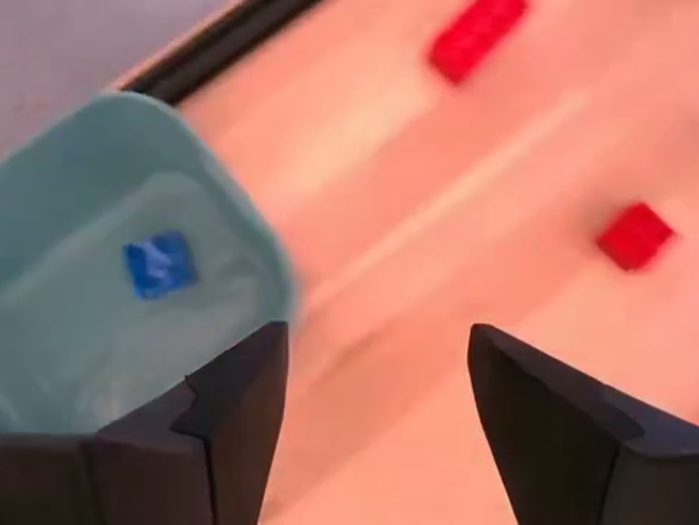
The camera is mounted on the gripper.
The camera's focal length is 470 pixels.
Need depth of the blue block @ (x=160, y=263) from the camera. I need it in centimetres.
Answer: Estimated at 26.9 centimetres.
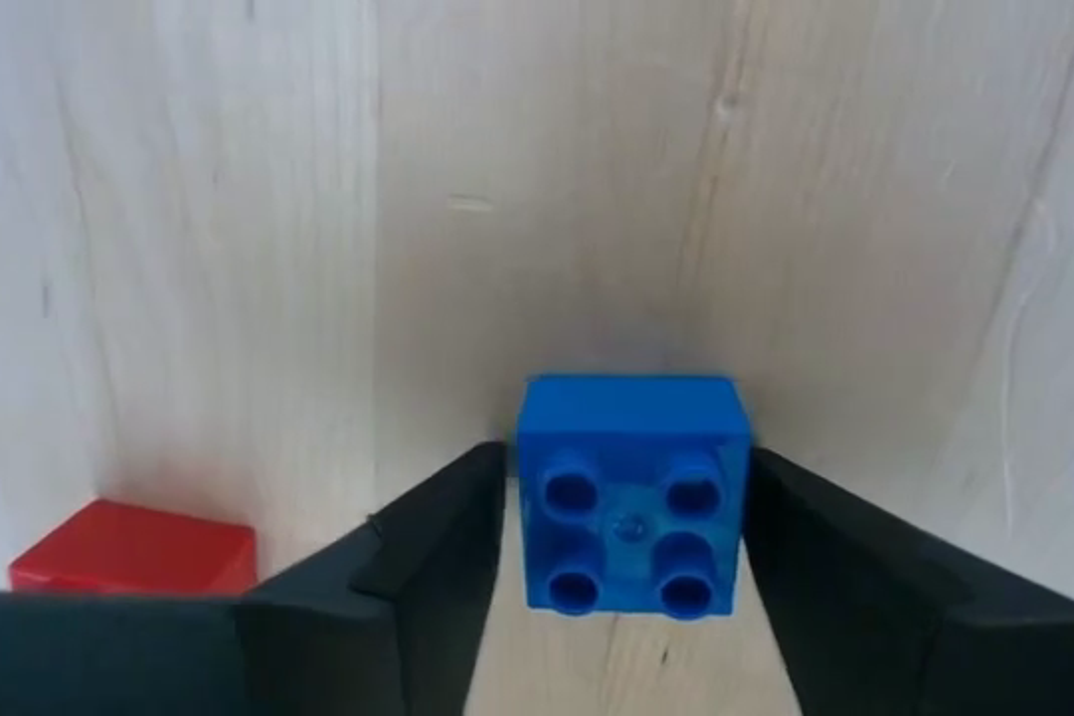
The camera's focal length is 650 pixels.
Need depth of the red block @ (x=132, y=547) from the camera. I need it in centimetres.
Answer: Estimated at 11.1 centimetres.
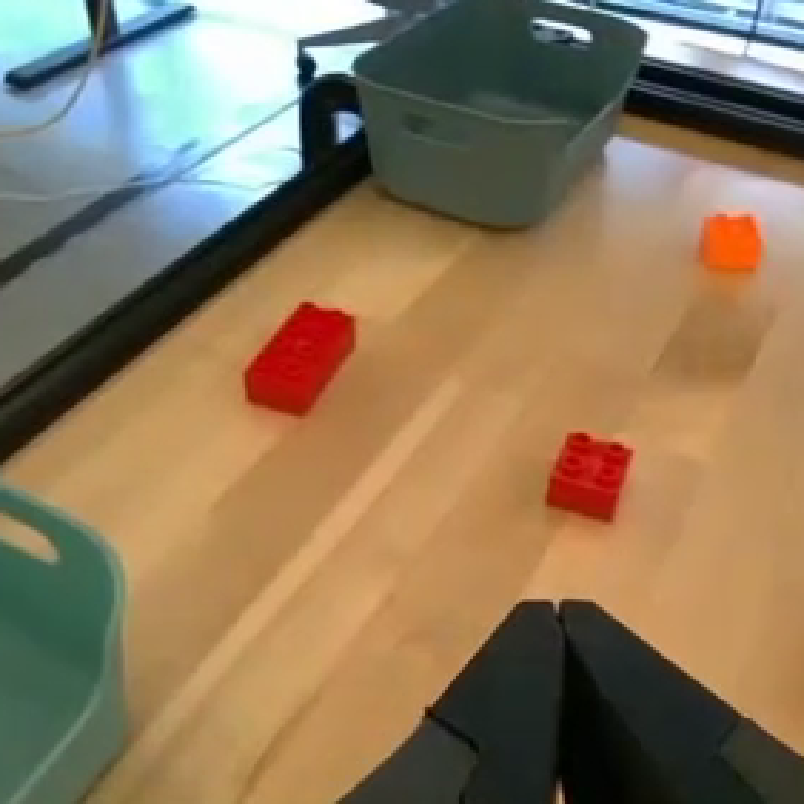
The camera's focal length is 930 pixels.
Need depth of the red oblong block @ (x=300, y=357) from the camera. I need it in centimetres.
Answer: Estimated at 46.6 centimetres.
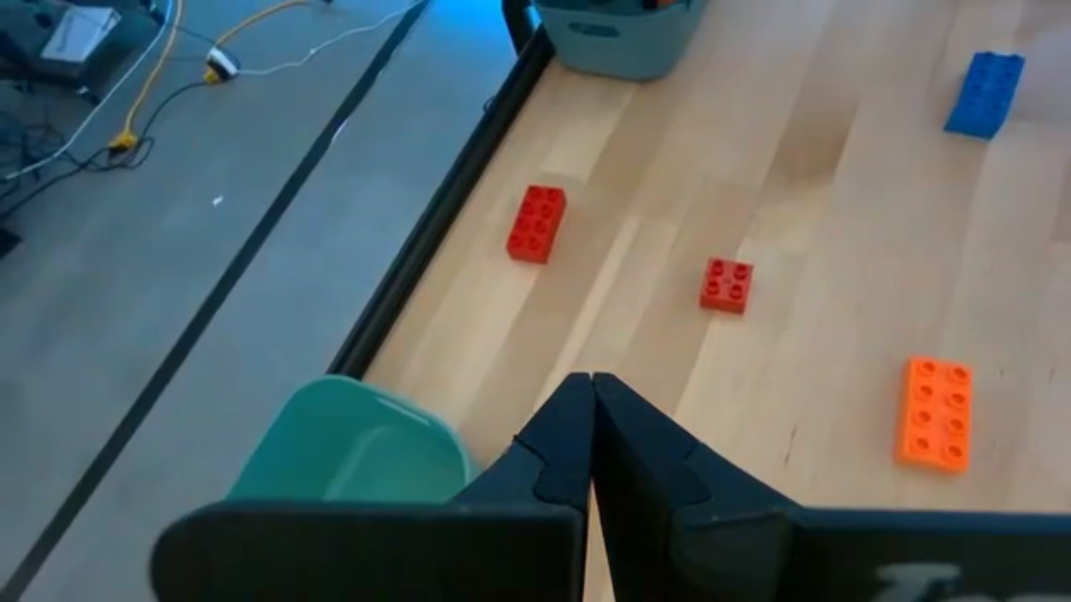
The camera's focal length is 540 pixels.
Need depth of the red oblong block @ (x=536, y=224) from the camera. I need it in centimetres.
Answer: Estimated at 45.0 centimetres.
